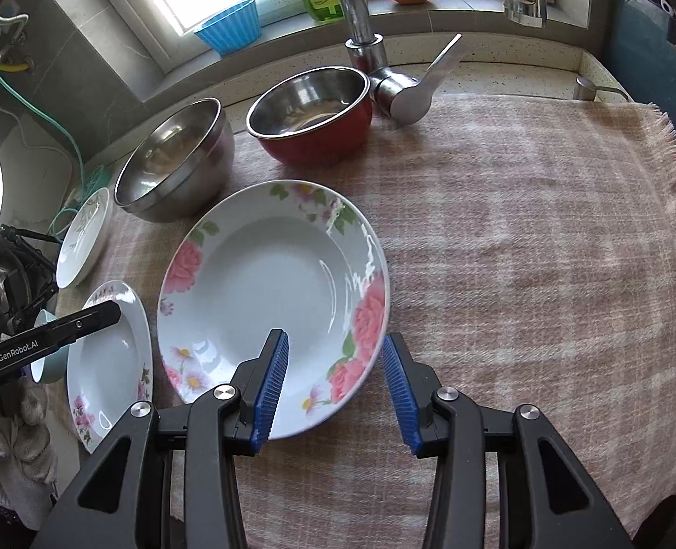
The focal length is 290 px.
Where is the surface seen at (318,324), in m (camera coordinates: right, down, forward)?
(-0.012, 0.032, 0.185)

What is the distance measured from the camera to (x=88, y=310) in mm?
150

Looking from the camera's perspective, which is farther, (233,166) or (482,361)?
(233,166)

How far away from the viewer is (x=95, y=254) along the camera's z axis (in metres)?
0.292

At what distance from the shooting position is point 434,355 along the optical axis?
16.6cm

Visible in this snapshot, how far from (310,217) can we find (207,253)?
0.302ft

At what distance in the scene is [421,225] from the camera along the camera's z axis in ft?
0.650

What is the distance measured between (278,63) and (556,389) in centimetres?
49.6

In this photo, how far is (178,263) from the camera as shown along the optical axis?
21.0cm

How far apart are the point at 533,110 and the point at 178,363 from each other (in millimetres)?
394

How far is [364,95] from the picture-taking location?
0.606ft

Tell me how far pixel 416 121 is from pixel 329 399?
0.771ft

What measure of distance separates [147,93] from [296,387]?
23.70 inches

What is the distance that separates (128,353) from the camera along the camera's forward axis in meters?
0.220

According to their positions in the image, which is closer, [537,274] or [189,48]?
[537,274]

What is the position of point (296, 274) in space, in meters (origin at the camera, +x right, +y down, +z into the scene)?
(-0.031, 0.000, 0.209)

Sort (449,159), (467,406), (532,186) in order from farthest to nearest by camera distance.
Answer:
1. (449,159)
2. (532,186)
3. (467,406)

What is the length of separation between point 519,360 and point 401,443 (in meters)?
0.090

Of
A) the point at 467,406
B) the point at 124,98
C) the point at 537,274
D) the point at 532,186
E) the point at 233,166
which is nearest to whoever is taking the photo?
the point at 467,406

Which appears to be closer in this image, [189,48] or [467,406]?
[467,406]

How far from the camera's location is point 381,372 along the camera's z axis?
6.77 inches

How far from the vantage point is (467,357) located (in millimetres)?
159

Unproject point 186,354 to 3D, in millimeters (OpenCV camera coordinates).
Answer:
(-113, 61, 187)
